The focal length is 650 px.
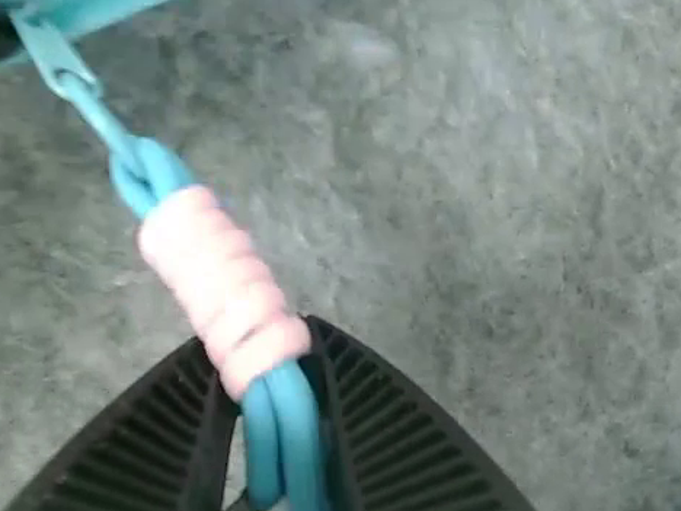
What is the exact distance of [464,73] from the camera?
0.694ft

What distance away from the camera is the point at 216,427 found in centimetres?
10.5

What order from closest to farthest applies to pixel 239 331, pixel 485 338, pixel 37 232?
pixel 239 331 → pixel 37 232 → pixel 485 338

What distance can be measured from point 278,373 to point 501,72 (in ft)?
0.471

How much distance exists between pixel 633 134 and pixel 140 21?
16.4 centimetres

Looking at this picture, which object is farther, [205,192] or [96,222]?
[96,222]

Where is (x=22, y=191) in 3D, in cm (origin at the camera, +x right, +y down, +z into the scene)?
(-9.3, -1.9, 19.1)

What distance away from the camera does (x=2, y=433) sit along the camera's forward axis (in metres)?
0.194

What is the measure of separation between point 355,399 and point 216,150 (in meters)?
0.114

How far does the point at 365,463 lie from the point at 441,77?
0.147m

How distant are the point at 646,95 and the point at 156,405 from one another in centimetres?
19.5

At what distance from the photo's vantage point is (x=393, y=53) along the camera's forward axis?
0.680 feet

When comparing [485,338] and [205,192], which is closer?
[205,192]

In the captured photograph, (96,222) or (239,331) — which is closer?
(239,331)

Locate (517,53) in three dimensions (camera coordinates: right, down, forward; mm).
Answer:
(58, -67, 214)

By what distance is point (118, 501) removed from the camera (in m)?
0.084

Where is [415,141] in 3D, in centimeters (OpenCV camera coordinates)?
(2.4, -3.7, 21.0)

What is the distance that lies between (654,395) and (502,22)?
13.5cm

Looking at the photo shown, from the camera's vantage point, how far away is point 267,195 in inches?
7.98

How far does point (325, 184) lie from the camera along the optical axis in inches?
8.09

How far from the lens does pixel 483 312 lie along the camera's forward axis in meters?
0.216

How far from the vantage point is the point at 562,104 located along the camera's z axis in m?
0.218

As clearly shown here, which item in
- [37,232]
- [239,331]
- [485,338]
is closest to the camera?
[239,331]
